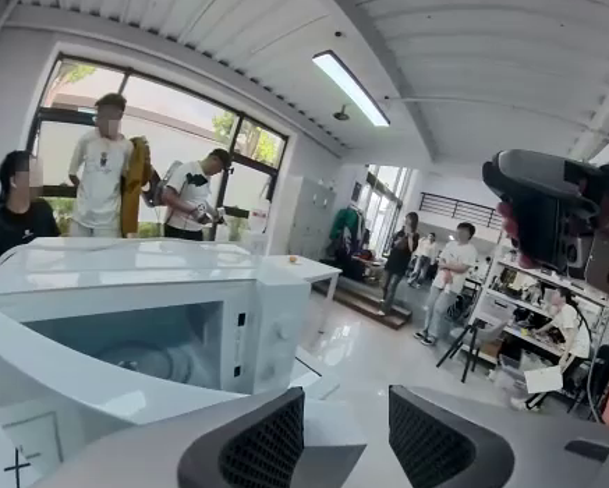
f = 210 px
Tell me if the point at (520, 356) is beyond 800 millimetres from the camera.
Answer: yep
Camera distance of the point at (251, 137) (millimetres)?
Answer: 3505
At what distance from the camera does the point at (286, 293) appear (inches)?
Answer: 13.2
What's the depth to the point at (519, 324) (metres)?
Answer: 1.864
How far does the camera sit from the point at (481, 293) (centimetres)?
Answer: 207.1
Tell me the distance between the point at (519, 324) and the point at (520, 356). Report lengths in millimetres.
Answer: 468
